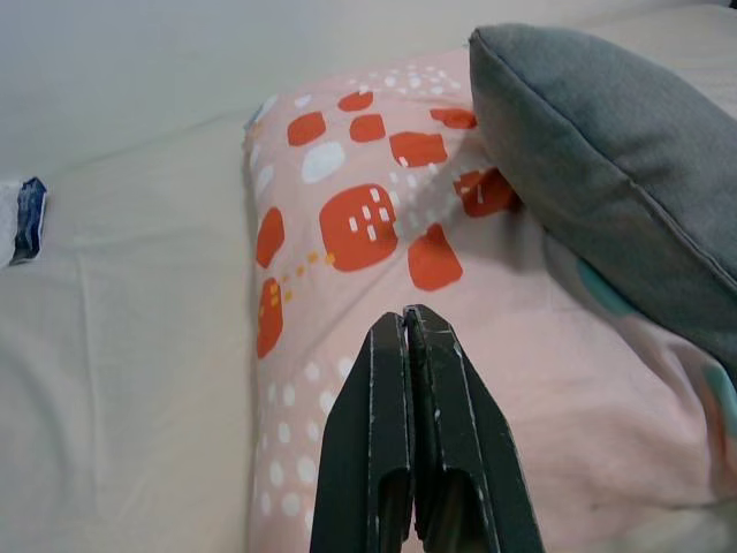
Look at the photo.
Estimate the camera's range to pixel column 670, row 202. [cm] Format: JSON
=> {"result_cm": 25.0}
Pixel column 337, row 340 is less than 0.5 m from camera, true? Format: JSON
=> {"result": true}
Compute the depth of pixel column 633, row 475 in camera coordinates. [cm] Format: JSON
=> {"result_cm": 30.0}
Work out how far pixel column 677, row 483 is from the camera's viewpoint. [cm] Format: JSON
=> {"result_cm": 30.5}
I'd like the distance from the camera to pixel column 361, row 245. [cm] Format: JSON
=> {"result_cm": 36.5}
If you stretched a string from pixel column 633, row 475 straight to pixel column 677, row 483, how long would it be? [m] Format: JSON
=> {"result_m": 0.034}
